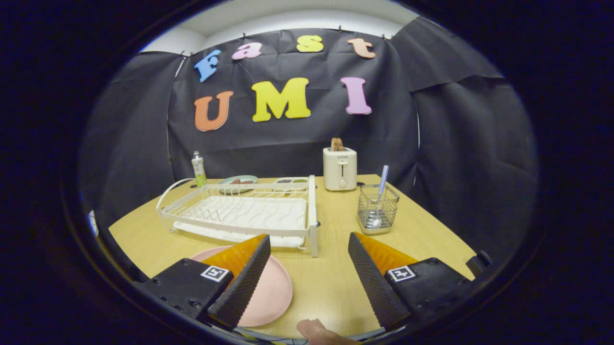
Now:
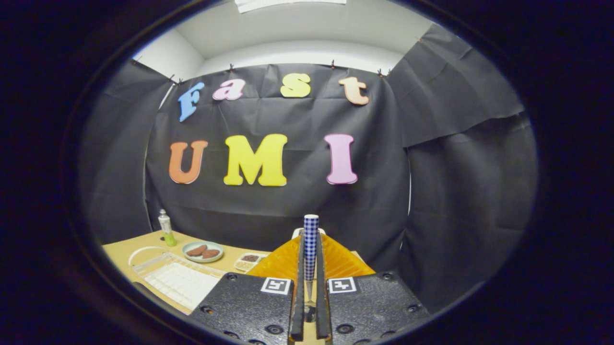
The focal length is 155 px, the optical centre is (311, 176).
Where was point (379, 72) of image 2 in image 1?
[382, 36]
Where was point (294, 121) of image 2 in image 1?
[312, 69]
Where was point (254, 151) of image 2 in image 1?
[280, 92]
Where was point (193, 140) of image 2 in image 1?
[218, 92]
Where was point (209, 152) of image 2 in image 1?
[236, 98]
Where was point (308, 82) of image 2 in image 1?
[320, 41]
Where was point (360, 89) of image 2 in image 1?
[367, 47]
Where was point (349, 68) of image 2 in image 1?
[356, 32]
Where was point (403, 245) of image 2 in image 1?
[417, 176]
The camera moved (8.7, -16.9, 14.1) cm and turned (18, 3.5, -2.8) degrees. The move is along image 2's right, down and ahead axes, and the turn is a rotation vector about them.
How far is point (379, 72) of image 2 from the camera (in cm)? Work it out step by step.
In image 1: (382, 36)
Lens distortion: too large to triangulate
Depth by eye ≈ 90.2 cm
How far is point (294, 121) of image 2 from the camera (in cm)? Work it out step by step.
In image 1: (312, 69)
Lens distortion: too large to triangulate
Depth by eye ≈ 82.3 cm
